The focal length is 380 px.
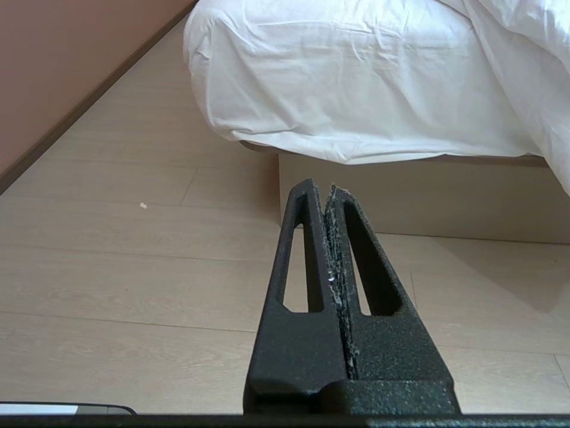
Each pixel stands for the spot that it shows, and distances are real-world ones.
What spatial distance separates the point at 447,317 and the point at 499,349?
115 millimetres

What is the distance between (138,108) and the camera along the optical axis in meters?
1.56

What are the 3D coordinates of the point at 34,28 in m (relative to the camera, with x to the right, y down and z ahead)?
(-0.810, -0.600, 1.261)

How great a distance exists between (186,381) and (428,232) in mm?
680

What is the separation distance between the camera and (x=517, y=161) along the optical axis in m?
0.74

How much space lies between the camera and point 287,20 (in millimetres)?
680

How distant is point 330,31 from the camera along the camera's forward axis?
2.192 ft

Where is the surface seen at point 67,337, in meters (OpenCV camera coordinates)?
(-0.456, 0.261, 0.816)

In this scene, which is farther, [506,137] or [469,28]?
[506,137]

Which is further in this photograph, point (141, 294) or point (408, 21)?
point (141, 294)

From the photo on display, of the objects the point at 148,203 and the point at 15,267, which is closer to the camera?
the point at 15,267

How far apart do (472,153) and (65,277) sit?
957mm

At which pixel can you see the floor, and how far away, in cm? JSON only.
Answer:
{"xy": [541, 305], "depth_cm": 85.0}

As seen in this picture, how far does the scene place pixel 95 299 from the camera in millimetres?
885

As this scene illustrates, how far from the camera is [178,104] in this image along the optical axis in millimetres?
1578

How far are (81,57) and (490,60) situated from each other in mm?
1472

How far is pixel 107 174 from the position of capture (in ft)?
4.06

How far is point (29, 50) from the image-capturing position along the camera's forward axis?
1250 millimetres
